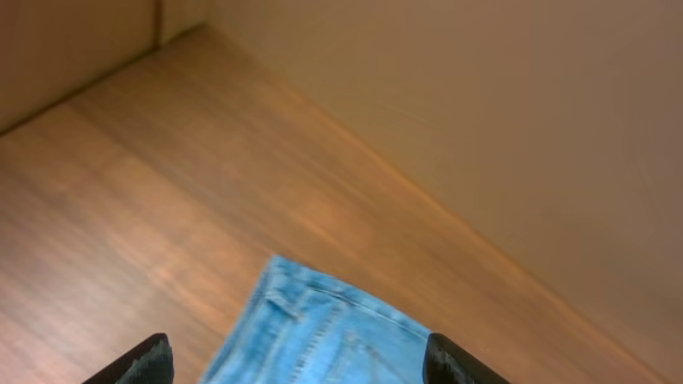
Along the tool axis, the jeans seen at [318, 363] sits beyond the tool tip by 25.6 cm.
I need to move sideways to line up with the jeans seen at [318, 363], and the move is 1.9 cm to the right.
